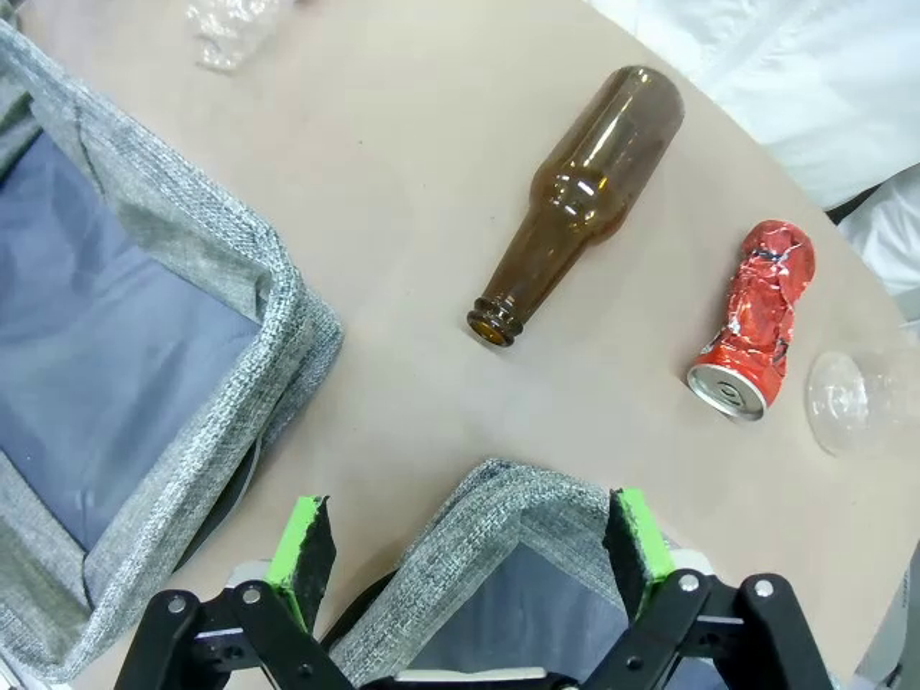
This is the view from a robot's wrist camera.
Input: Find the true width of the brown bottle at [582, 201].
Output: Approx. 5.2 centimetres.
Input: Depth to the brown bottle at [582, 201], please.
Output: Approx. 25.3 centimetres.
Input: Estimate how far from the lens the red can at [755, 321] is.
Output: Approx. 27.2 centimetres.
